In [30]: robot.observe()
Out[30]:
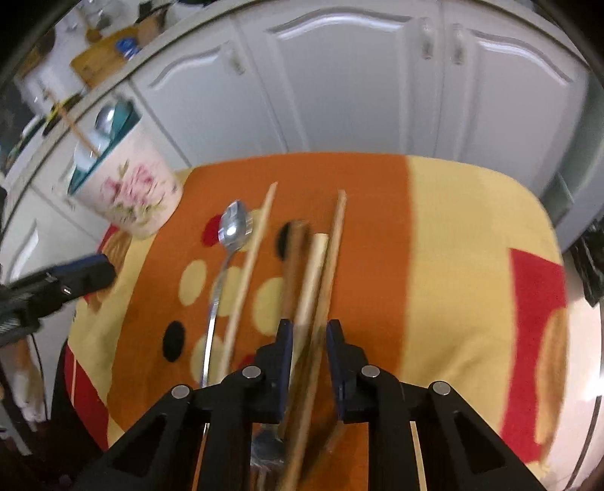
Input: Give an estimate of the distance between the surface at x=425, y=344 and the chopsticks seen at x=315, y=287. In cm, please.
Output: 8 cm
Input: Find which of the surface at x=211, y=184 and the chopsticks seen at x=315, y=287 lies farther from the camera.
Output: The more distant is the surface at x=211, y=184.
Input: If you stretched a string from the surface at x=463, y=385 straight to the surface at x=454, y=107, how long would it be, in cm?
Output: About 59 cm apart.
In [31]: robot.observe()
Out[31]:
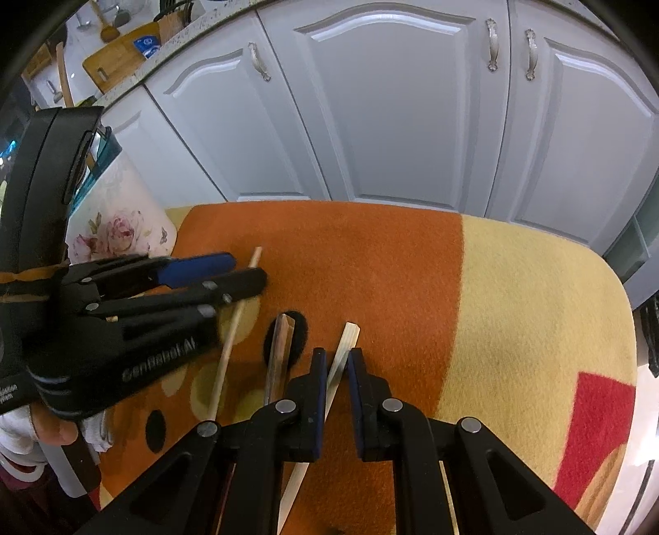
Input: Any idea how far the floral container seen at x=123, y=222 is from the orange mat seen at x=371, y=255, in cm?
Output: Roughly 20 cm.
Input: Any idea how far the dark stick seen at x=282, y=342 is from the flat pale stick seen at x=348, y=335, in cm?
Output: It's about 4 cm.
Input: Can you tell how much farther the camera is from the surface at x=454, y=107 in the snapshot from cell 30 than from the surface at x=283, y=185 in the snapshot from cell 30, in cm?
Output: Roughly 16 cm farther from the camera.
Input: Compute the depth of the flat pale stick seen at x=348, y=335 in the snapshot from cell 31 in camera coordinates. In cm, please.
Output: Roughly 13 cm from the viewpoint.
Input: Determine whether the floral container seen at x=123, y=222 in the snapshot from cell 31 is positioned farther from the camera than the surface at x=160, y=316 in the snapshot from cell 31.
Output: Yes.
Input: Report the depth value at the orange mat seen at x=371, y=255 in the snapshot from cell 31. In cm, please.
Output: 15 cm, roughly.
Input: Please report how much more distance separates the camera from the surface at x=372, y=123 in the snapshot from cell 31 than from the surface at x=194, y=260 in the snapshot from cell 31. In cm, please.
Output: Around 30 cm, I think.
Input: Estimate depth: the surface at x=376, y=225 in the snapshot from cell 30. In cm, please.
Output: About 16 cm.
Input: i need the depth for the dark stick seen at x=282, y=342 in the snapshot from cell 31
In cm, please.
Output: About 14 cm.
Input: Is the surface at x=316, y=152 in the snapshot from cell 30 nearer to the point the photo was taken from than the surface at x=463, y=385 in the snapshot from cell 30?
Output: No.
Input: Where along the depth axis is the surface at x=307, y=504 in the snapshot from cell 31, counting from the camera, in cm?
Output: The depth is 10 cm.
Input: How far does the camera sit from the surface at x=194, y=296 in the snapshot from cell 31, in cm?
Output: The surface at x=194, y=296 in the snapshot from cell 31 sits about 10 cm away.
